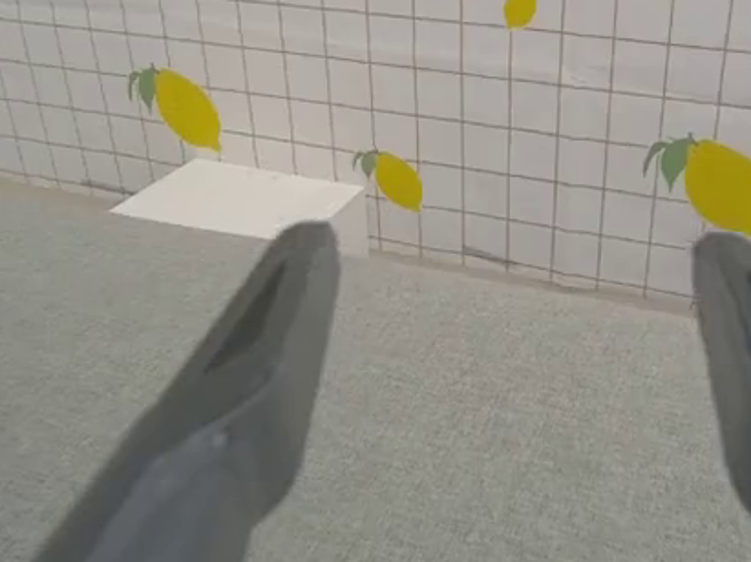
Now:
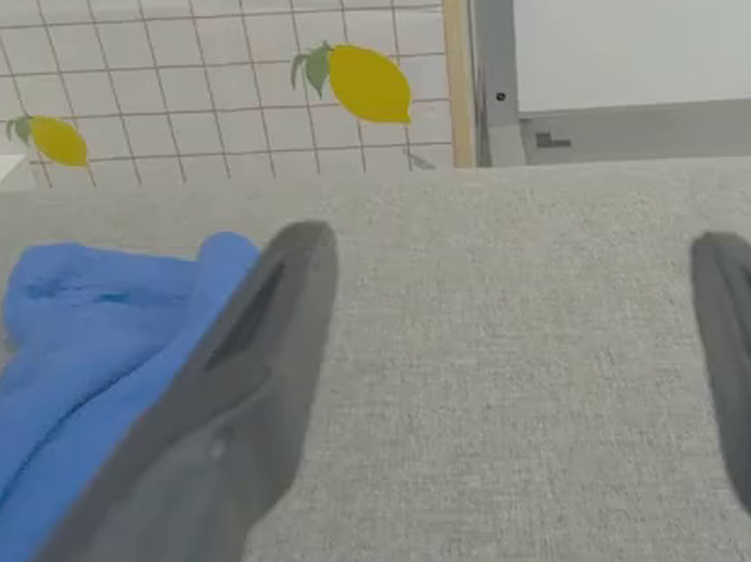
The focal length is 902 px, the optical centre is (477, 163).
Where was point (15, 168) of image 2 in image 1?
[352, 200]
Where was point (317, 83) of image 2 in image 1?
[669, 175]
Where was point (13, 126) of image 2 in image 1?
[360, 158]
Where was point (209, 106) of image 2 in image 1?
[552, 176]
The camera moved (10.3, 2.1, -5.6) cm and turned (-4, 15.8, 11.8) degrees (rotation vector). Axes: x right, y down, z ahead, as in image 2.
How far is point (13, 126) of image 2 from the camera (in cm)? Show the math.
Same point in image 1: (360, 158)
Lens distortion: small
Without the rotation = (360, 158) rotated by (4, -15.8, -11.8) degrees = (87, 145)
Shift in x = 87 − 13 = 74 px
Pixels from centre = 87 − 477 = -390 px
Depth = (focal length × move right − pixels from centre × move ahead) ÷ shift = (902 × 10.3 − (-390) × (-5.6)) ÷ 74 = (9290.6 − 2184) ÷ 74 = 7106.6 ÷ 74 = 96.0 cm
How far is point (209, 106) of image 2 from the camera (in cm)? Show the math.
Same point in image 1: (552, 176)
Lens distortion: small
Without the rotation = (552, 176) rotated by (4, -15.8, -11.8) degrees = (297, 123)
Shift in x = 297 − 209 = 88 px
Pixels from centre = 297 − 477 = -180 px
Depth = (focal length × move right − pixels from centre × move ahead) ÷ shift = (902 × 10.3 − (-180) × (-5.6)) ÷ 88 = (9290.6 − 1008) ÷ 88 = 8282.6 ÷ 88 = 94.1 cm
